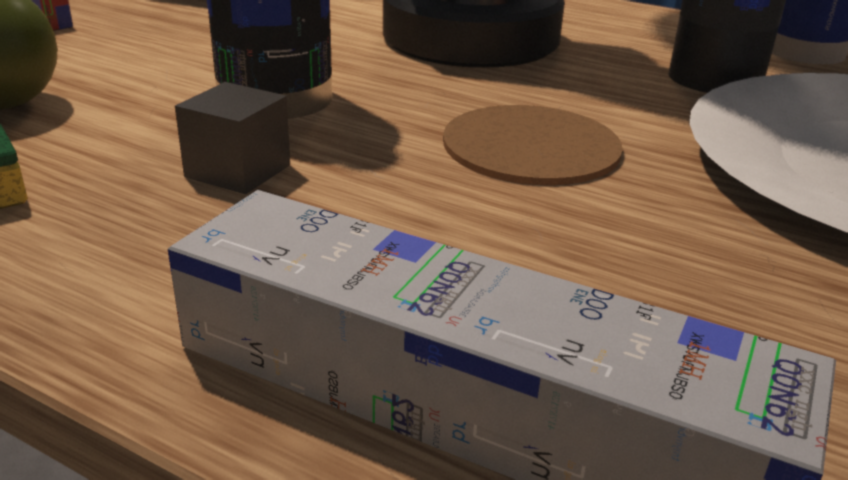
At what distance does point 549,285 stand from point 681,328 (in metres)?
0.040

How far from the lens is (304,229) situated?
10.51 inches

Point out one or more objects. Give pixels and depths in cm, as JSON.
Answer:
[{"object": "cube", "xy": [233, 136], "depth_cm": 35.9}]

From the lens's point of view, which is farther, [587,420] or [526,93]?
[526,93]

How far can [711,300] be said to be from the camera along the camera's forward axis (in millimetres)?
311

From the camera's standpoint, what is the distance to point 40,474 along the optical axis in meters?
1.061

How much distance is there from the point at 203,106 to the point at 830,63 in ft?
1.433

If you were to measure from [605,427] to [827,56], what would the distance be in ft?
1.511

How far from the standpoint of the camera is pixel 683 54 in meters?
0.511

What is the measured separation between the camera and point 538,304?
0.235m

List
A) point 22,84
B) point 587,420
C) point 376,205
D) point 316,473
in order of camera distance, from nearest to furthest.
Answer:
1. point 587,420
2. point 316,473
3. point 376,205
4. point 22,84

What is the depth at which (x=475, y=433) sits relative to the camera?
9.01 inches

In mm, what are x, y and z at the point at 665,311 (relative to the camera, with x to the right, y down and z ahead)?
(70, 21, 234)

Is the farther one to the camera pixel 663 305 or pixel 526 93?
pixel 526 93

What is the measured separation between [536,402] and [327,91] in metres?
0.294

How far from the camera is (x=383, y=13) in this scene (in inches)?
22.24

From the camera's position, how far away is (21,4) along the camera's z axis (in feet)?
1.384

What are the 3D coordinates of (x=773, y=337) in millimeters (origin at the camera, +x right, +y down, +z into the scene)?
(126, 35, 292)
